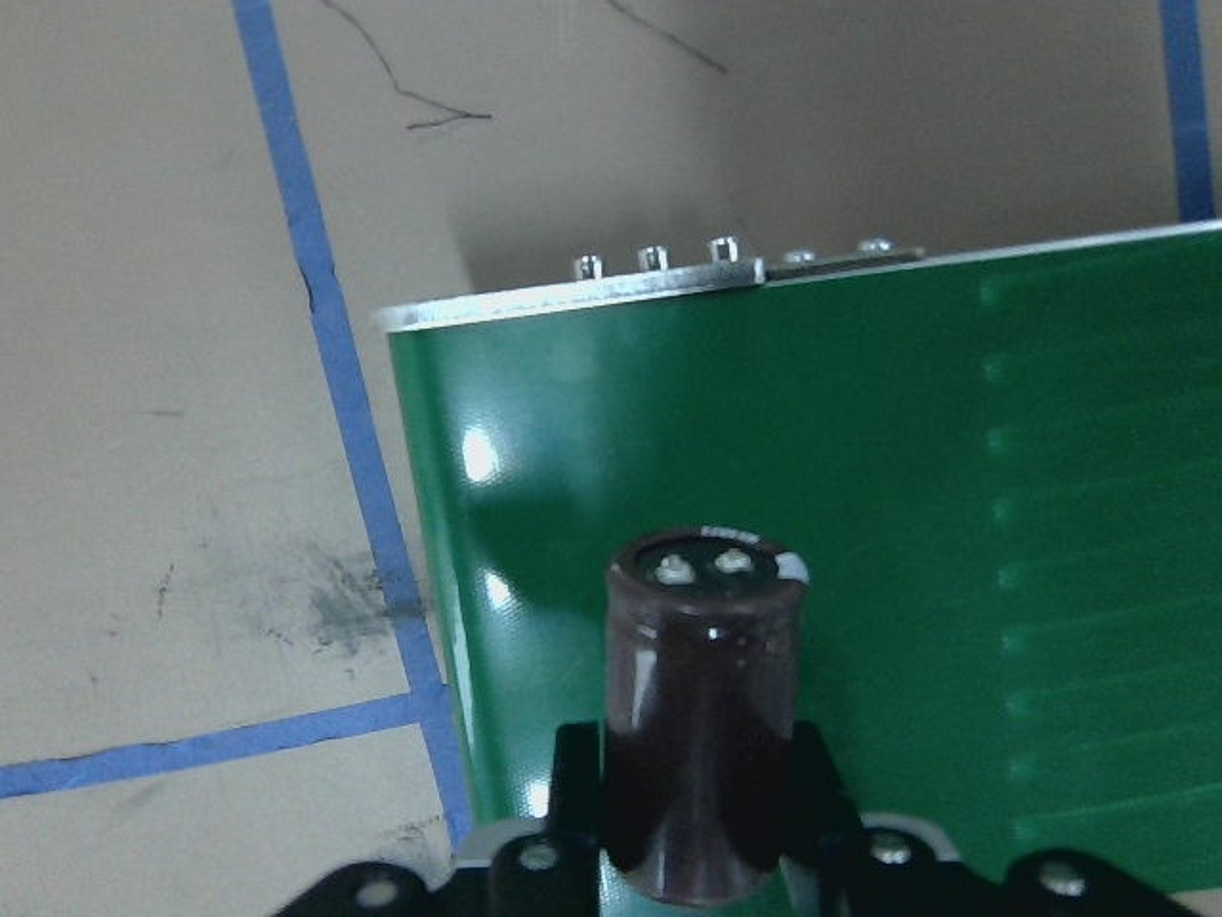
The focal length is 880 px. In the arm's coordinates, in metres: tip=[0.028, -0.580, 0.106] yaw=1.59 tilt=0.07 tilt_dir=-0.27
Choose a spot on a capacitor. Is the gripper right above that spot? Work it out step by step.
Capacitor: at (701, 707)
Going straight down, the gripper lands at: (684, 778)
Offset right in the image ≈ 0.001 m
Offset up in the image ≈ 0.026 m
Image right, in the arm's axes = (cos(yaw), sin(yaw)) = (cos(1.59), sin(1.59)) = (-0.019, 1.000)
Image up, in the arm's axes = (-sin(yaw), cos(yaw)) = (-1.000, -0.019)
Move = offset right * image right + offset up * image up = 0.001 * (-0.019, 1.000) + 0.026 * (-1.000, -0.019) = (-0.026, 0.001) m
New position = tip + move = (0.028, -0.580) + (-0.026, 0.001) = (0.002, -0.579) m
Distance to move = sqrt((-0.026)^2 + 0.001^2) = 0.026 m
Lined up (within 0.02 m)? 0.026 >= 0.02, so no
